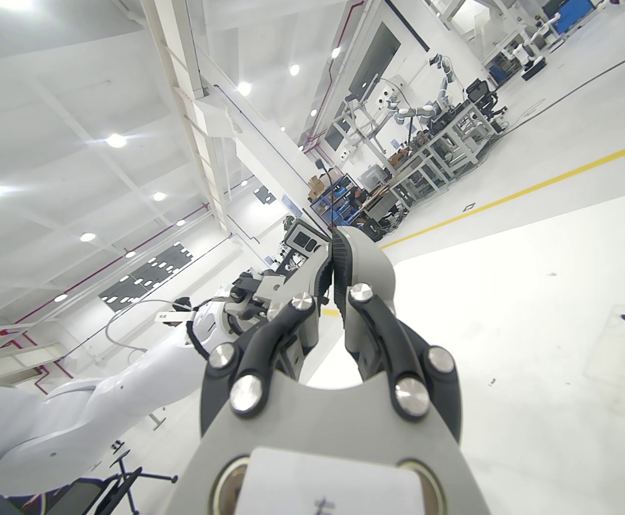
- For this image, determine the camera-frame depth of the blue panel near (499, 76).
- Approximately 5596 millimetres.
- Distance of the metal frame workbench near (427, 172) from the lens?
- Approximately 3916 millimetres.
